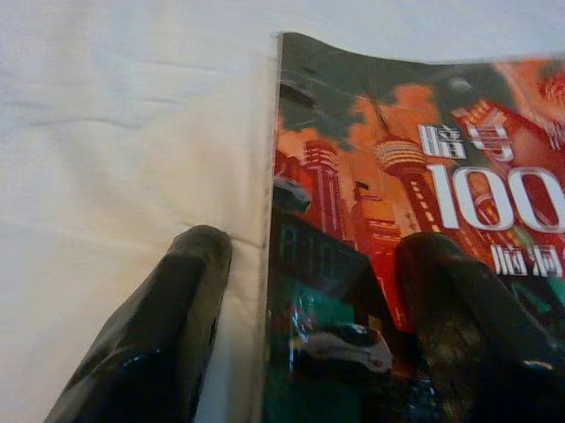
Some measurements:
Checking: how far is the surface at x=31, y=130 from my camera right now? Roughly is fine.
Answer: 119 mm
Of the surface at x=237, y=245 and the surface at x=527, y=113, which one is farther from the camera?
Answer: The surface at x=527, y=113
Note to self: check how much farther the surface at x=448, y=61 is from the camera than the surface at x=334, y=391. Roughly is fine.
Answer: 71 mm
Please report the distance between the lens and the surface at x=35, y=193. Roughly is fine.
Answer: 107 mm
Distance of the surface at x=421, y=220 from the lens? Roughly is fine.
Answer: 114 mm
